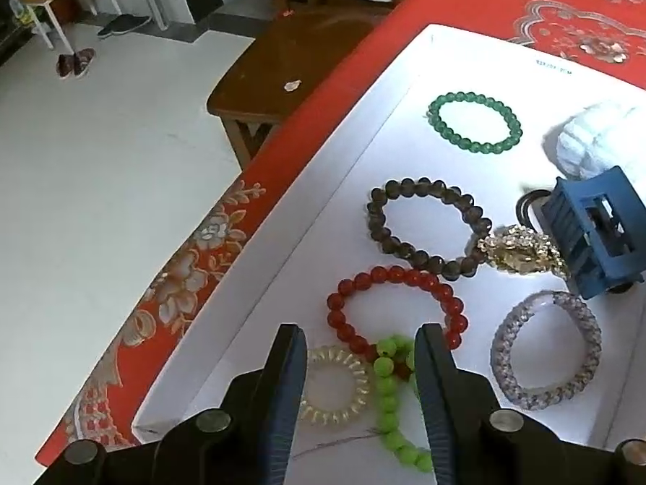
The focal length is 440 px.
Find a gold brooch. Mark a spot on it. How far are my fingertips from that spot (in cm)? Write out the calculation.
Where the fingertips would meet: at (362, 338), depth ≈ 13.1 cm
Gold brooch: at (524, 251), depth ≈ 22.5 cm
Forward = object depth - fingertip depth = 22.5 - 13.1 = 9.4 cm
Right of the fingertips ≈ 8.6 cm
Down from the fingertips ≈ -2.0 cm
Total distance = √(forward² + right² + down²) = √(9.4² + 8.6² + (-2.0)²) = 12.9 cm
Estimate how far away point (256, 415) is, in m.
0.08
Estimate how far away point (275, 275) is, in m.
0.25
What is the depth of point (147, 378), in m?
0.22
